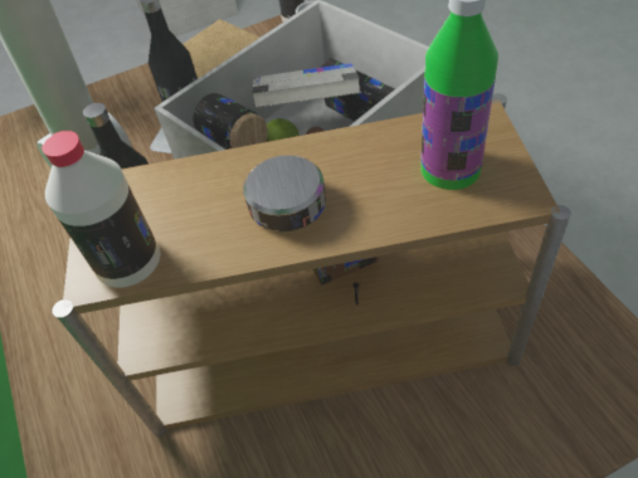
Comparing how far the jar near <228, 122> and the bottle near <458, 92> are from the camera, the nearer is the bottle.
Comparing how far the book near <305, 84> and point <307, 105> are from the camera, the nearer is the book near <305, 84>.
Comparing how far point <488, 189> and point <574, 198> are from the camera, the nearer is point <488, 189>.
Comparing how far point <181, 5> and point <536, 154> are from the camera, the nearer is point <536, 154>.
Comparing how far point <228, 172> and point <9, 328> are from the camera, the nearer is point <228, 172>.
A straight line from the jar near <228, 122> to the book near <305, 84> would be 15cm long.
